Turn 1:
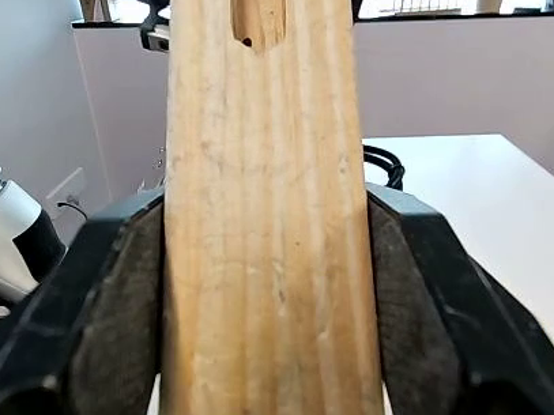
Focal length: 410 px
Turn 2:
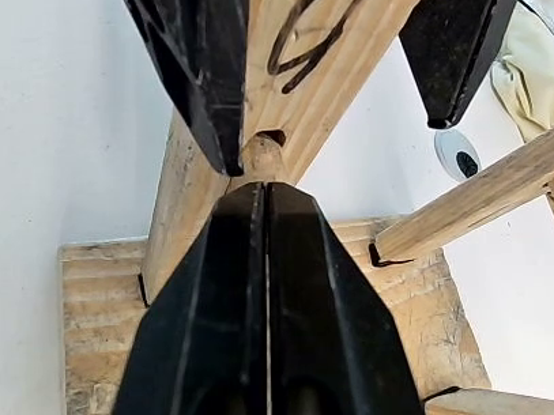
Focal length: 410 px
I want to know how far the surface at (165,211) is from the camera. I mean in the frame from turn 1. 82 millimeters
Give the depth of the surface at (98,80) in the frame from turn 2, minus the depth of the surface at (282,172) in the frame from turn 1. 128 millimeters
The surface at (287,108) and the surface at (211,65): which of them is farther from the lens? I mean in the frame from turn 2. the surface at (287,108)
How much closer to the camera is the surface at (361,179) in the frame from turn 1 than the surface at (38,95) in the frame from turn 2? 110 millimeters
